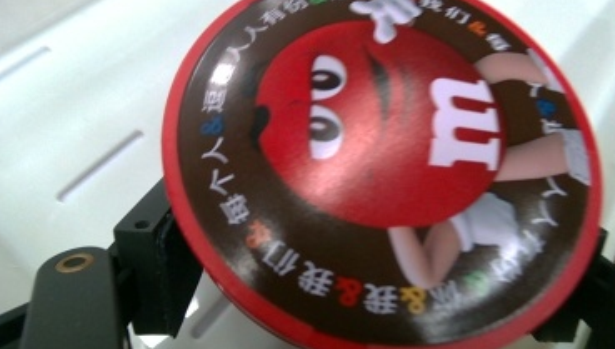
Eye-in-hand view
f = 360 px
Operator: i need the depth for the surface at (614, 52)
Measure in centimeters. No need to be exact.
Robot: 18 centimeters
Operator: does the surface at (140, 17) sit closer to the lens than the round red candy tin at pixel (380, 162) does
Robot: No
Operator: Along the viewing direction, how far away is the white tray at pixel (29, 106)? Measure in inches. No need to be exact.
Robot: 5 inches
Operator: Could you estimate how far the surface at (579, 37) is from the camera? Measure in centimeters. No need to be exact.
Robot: 18 centimeters
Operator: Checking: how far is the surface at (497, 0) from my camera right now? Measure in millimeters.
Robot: 181 millimeters
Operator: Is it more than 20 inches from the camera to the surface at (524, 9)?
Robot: No
